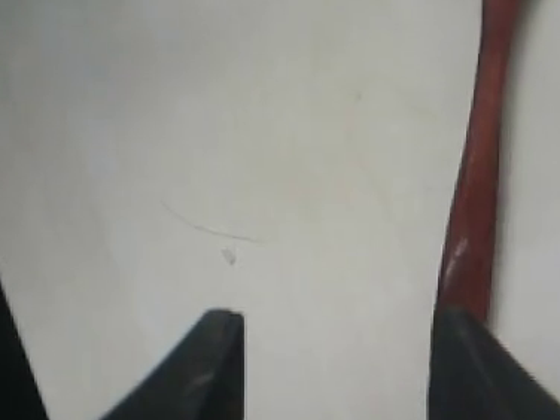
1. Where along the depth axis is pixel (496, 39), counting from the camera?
It's roughly 0.188 meters from the lens.
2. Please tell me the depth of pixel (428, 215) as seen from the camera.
I'd say 0.211 meters.
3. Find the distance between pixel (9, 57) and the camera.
0.244 meters.
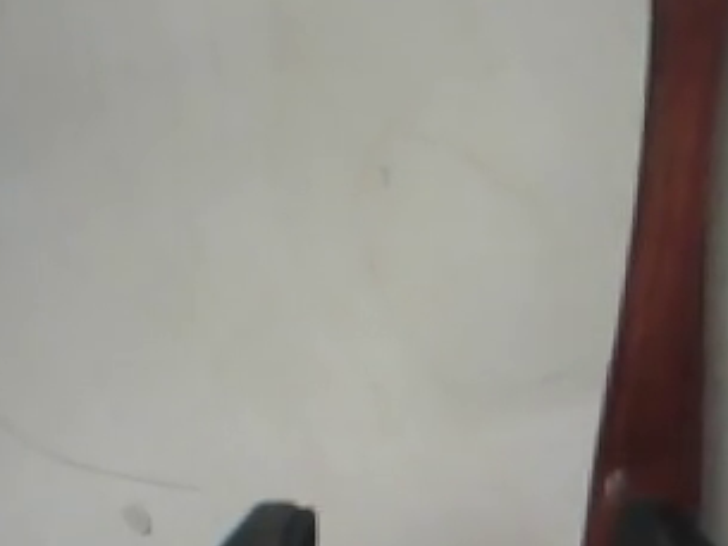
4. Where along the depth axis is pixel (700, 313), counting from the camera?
It's roughly 0.132 meters from the lens.
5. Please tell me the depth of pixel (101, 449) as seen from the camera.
I'd say 0.172 meters.
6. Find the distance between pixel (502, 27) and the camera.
0.137 meters.
